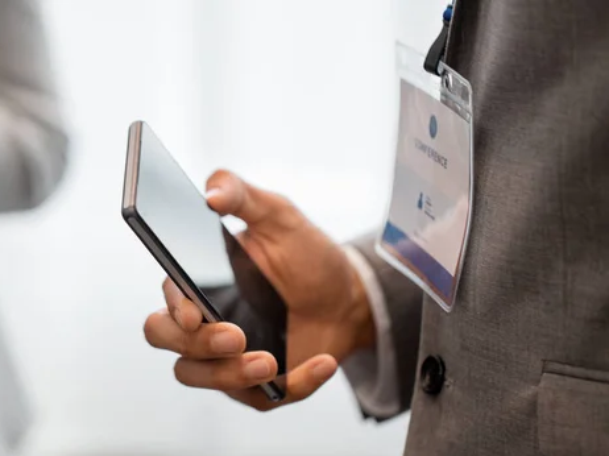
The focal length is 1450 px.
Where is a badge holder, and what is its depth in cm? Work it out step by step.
Position in the image: (431, 178)
Opposite edges: (429, 57), (431, 297)
Apparent span = sqrt((431 - 429)**2 + (297 - 57)**2) = 240 px
Real span ~ 11.5 cm
Depth = focal length * real span / apparent span = 1450 * 11.5 / 240 = 69.5 cm
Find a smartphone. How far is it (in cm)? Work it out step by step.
Position in the image: (199, 248)
Opposite edges: (128, 132), (284, 396)
Apparent span = sqrt((284 - 128)**2 + (396 - 132)**2) = 307 px
Real span ~ 15.3 cm
Depth = focal length * real span / apparent span = 1450 * 15.3 / 307 = 72.3 cm
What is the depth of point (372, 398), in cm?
83.9
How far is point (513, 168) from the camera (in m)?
0.638
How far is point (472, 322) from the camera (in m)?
0.665
